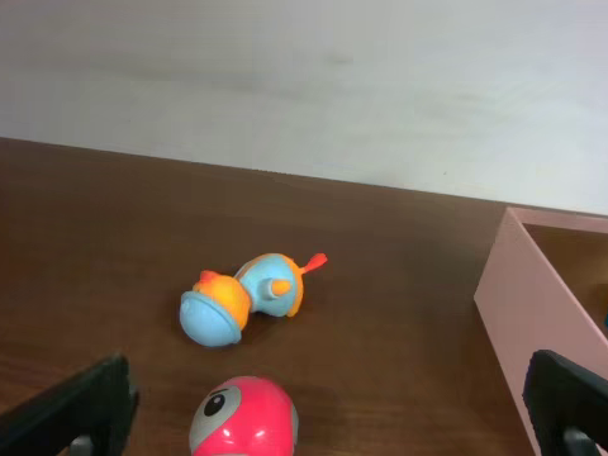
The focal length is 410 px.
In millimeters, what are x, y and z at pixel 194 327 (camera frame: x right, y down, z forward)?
(-80, 73, 309)

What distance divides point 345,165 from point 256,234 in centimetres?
21.0

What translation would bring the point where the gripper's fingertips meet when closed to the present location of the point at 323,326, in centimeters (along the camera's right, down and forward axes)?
(1.2, 5.1, 26.0)

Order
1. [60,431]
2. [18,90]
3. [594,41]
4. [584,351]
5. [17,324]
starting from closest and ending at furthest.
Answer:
[60,431] → [584,351] → [17,324] → [594,41] → [18,90]

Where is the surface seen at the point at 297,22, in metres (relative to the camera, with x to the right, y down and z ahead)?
(-0.008, -0.267, 0.534)

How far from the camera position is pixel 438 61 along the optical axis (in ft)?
1.743

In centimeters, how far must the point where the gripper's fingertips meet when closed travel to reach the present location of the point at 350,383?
22.7

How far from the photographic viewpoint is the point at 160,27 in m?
0.562

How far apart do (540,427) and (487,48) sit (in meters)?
0.544

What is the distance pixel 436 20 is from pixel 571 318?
0.417 metres

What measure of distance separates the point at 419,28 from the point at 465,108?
12.4 cm

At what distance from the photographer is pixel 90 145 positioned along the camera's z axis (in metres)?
0.660

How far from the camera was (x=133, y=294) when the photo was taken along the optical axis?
1.229 feet

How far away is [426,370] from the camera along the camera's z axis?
0.318 m

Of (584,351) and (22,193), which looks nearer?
(584,351)

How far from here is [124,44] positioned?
1.902ft

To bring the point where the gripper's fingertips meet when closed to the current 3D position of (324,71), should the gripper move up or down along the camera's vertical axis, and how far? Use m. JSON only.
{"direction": "up", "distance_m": 0.246}

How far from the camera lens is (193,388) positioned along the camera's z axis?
0.293m

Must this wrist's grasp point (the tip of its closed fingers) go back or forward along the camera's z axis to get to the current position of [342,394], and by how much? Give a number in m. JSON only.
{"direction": "forward", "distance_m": 0.200}

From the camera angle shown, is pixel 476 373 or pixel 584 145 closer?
pixel 476 373

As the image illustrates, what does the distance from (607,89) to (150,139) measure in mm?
651

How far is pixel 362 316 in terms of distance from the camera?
1.207 feet

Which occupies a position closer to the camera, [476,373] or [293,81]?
[476,373]

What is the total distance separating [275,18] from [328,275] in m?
0.346

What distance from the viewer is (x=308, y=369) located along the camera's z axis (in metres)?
0.313

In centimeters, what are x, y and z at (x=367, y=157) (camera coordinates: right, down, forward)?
(9.6, -10.4, 60.8)

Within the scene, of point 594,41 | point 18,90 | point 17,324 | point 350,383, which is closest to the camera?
point 350,383
